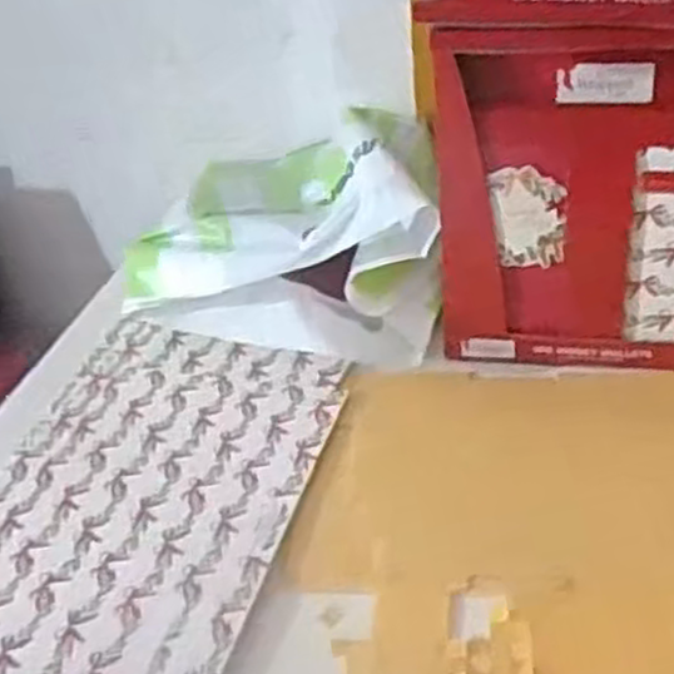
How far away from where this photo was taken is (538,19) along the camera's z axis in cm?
50.5

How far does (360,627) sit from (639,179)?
31.0cm

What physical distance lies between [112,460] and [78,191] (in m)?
0.478

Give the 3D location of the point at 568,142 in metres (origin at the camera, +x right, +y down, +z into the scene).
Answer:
(0.141, -0.119, 0.582)

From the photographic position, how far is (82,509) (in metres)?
0.596

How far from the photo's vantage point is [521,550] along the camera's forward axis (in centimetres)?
53.9

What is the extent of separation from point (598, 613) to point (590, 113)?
0.945 feet

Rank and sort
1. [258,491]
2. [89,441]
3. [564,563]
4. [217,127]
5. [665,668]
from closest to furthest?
[665,668]
[564,563]
[258,491]
[89,441]
[217,127]

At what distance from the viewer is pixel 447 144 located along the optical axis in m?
0.599

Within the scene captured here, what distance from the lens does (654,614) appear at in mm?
492

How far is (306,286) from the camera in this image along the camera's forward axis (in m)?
0.679

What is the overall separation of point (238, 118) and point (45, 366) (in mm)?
323

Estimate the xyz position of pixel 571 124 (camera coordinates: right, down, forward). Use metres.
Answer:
(0.142, -0.129, 0.578)

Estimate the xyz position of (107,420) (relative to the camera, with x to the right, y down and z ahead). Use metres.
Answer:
(-0.156, 0.056, 0.664)

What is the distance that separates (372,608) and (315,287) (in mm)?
260

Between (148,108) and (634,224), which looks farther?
(148,108)

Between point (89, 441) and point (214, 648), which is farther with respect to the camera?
point (89, 441)

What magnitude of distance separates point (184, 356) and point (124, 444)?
0.327 feet

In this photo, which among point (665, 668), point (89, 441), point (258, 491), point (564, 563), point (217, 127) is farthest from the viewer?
point (217, 127)

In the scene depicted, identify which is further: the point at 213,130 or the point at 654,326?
the point at 213,130

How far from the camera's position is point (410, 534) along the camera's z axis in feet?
1.818

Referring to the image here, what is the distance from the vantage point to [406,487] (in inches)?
23.11

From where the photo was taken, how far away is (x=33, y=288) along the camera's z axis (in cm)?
107.6
